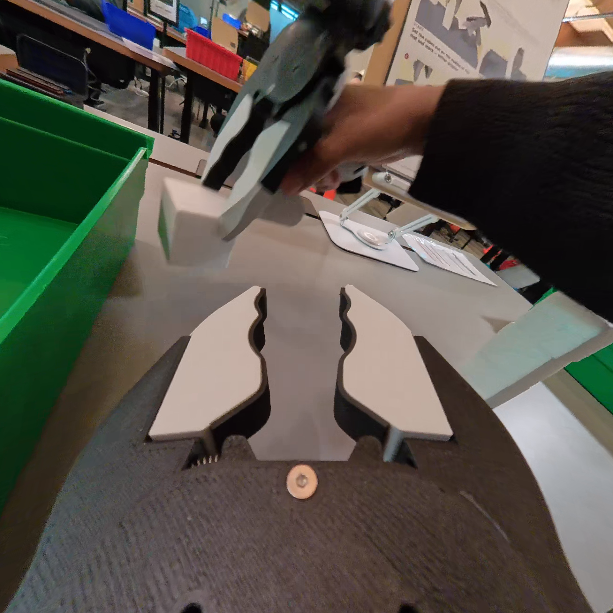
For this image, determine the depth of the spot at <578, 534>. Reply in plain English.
It's 0.231 m away.
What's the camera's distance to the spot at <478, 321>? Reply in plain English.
About 0.505 m.
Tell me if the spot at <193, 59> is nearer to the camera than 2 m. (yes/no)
Yes.
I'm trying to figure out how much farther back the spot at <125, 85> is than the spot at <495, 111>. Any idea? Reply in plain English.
Just about 1.186 m.
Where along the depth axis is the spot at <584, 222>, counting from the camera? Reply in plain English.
Somewhere near 0.146 m.
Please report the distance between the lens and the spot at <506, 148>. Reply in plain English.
Roughly 0.160 m.
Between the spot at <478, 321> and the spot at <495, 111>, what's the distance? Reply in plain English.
0.435 m
